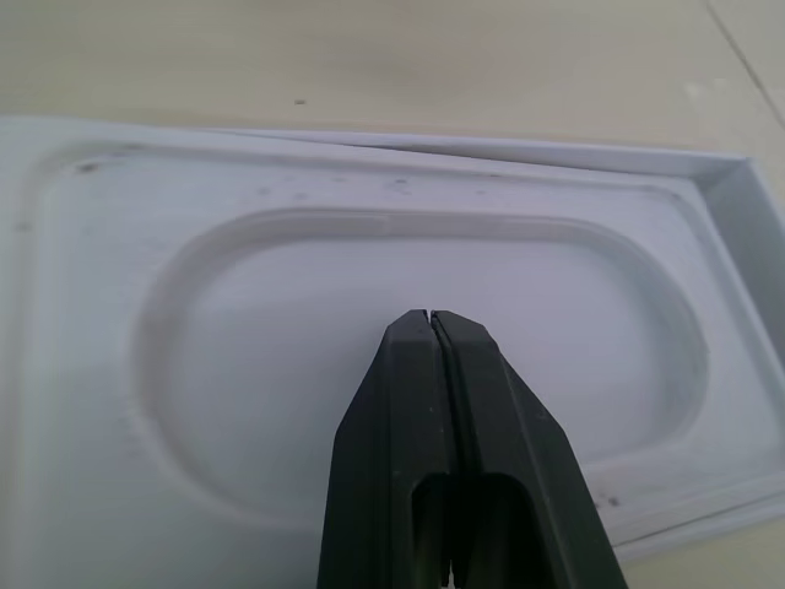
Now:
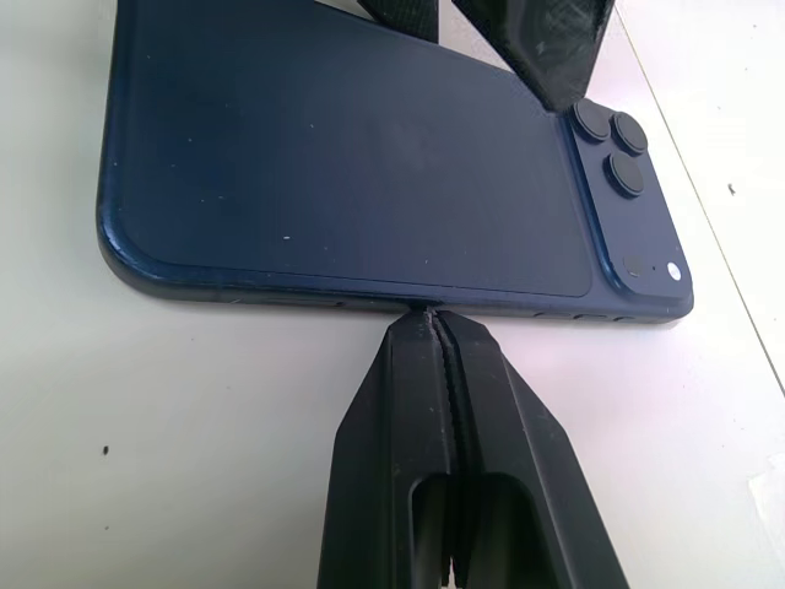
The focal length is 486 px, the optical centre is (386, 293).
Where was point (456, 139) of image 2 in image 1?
out of view
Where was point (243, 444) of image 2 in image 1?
[282, 24]
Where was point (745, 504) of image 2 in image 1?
[682, 118]
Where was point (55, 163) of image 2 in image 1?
out of view
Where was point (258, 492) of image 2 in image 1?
[293, 46]
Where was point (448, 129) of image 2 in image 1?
out of view
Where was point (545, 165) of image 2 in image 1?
out of view
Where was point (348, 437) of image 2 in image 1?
on the gripper
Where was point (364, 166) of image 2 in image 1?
out of view
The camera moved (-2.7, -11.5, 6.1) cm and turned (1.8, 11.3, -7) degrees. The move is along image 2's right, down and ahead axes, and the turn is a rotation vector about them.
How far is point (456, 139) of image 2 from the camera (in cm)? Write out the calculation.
Match in image 1: out of view, so can't triangulate
Depth ≈ 12.2 cm
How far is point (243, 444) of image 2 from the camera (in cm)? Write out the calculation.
Match in image 1: (282, 24)
Lens distortion: small
With the camera's turn undone = (282, 24) rotated by (-1.8, -11.3, 7) degrees = (214, 12)
Shift in y = 12 - 444 = -432 px
Pixels from centre = 12 - 293 = -281 px
Depth = (focal length × move down - pixels from centre × move ahead) / shift = (486 × (-11.5) - (-281) × 6.1) / (-432) = (-5589 - (-1714.1)) / (-432) = -3874.9 / (-432) = 9.0 cm
